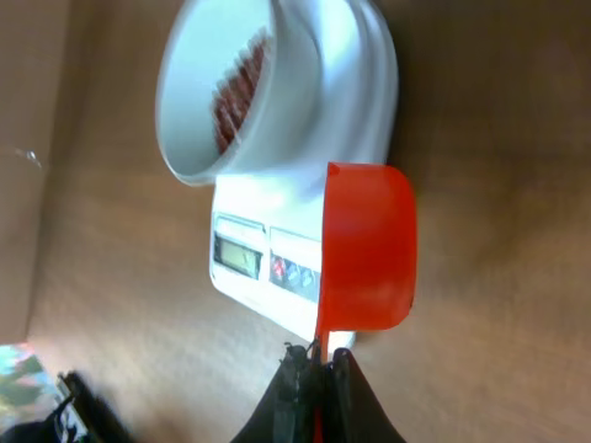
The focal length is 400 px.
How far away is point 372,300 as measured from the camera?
10.4 centimetres

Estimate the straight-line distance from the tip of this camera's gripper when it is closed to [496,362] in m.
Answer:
0.125

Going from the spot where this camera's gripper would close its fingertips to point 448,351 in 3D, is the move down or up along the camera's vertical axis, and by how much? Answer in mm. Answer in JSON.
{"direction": "down", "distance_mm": 31}

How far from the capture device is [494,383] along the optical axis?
179 mm

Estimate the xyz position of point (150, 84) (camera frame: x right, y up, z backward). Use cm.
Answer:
(-18.3, 17.5, -52.3)

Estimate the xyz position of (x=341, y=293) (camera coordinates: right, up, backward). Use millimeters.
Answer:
(12, -18, -102)

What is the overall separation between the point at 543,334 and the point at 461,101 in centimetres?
12.1

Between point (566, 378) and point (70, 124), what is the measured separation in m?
0.877

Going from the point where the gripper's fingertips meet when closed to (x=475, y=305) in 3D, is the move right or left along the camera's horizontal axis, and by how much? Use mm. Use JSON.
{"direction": "right", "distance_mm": 81}

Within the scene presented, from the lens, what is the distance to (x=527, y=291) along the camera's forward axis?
172mm

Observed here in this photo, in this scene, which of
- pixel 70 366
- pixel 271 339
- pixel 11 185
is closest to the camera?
pixel 271 339

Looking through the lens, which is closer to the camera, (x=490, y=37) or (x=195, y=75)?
(x=490, y=37)

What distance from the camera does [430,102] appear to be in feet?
0.716

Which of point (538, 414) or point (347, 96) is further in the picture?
point (347, 96)

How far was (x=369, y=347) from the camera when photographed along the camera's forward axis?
0.234m

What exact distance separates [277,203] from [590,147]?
177mm

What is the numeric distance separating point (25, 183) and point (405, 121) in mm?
907

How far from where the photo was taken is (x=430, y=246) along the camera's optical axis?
21.0 centimetres

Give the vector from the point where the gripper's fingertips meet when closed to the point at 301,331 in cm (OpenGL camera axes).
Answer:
(-0.3, -3.6, -16.3)

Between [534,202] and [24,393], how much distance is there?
9.645 ft

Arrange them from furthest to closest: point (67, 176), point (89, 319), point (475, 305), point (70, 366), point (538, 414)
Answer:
point (67, 176)
point (70, 366)
point (89, 319)
point (475, 305)
point (538, 414)

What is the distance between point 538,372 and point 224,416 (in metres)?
0.257

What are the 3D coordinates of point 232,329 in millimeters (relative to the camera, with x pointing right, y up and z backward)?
(-52, -91, -341)

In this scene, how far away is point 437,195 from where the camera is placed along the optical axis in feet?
0.688

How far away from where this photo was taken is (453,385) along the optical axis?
194 millimetres

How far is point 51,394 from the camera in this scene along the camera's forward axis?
2.460 meters

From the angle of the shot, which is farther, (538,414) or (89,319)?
(89,319)
